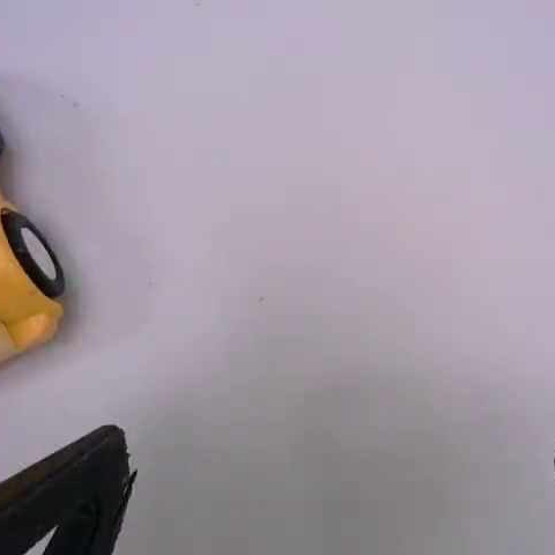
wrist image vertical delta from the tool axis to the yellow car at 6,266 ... Up by 26 millimeters
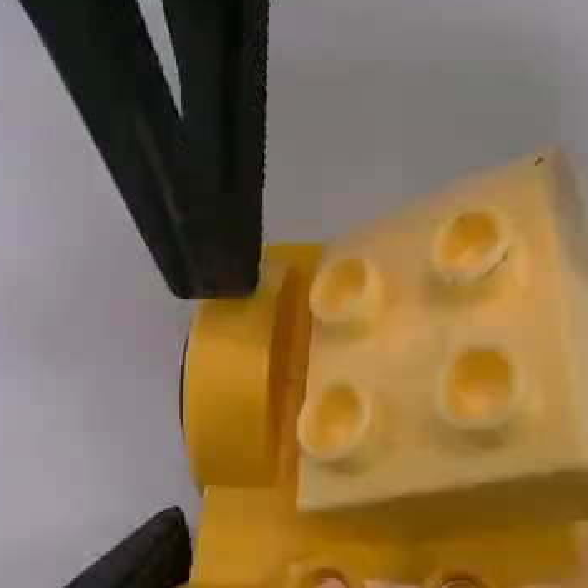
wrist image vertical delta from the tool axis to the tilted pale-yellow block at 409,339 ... Up by 38 millimeters
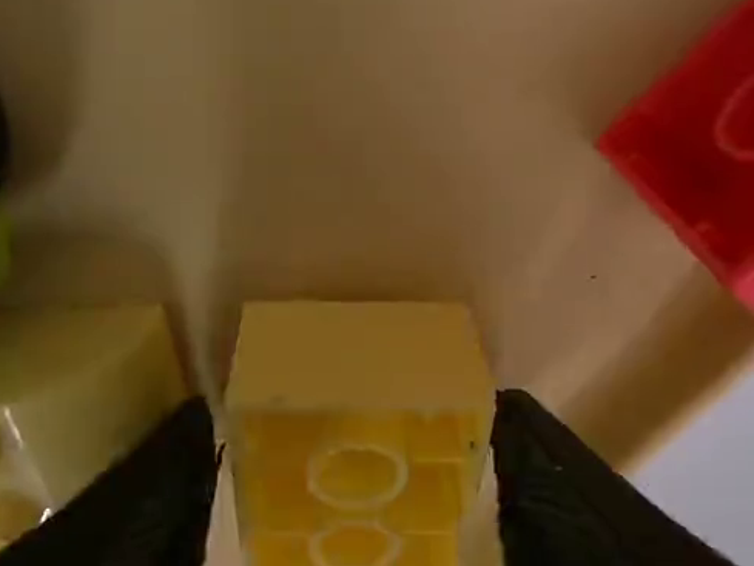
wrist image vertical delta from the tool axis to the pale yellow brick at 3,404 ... Up by 23 millimeters
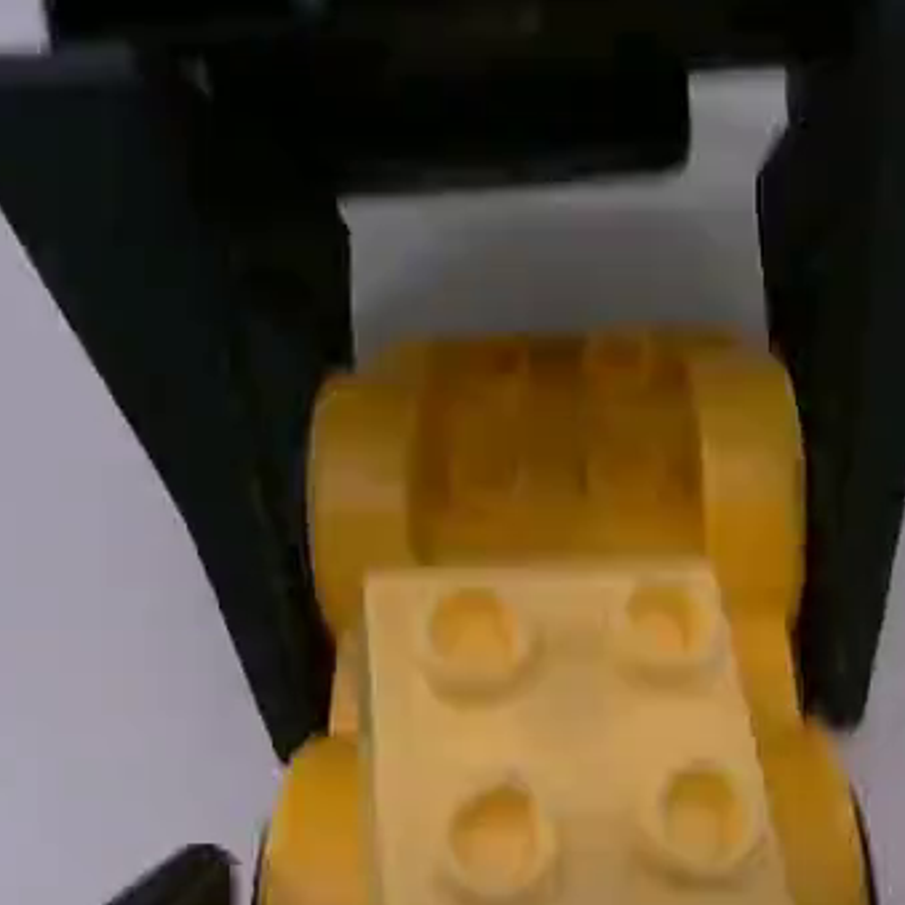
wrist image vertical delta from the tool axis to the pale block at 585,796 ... Up by 15 millimeters
